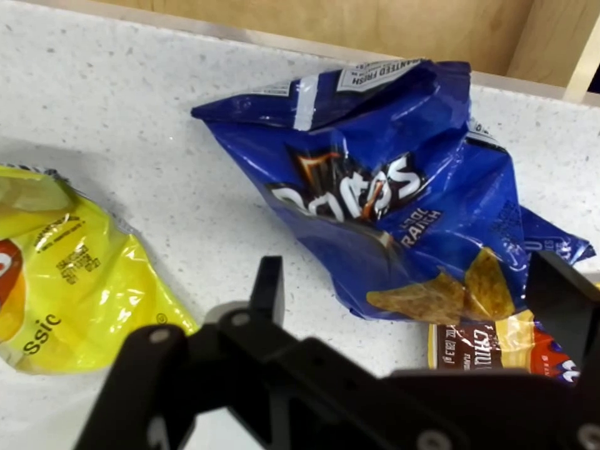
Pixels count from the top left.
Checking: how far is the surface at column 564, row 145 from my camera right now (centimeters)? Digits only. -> 21.6
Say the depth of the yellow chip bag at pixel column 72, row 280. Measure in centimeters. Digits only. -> 22.5
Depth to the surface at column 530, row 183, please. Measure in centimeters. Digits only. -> 22.6
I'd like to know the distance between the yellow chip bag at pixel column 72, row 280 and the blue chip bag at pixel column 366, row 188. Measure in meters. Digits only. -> 0.148
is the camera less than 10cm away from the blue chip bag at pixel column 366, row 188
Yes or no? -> no
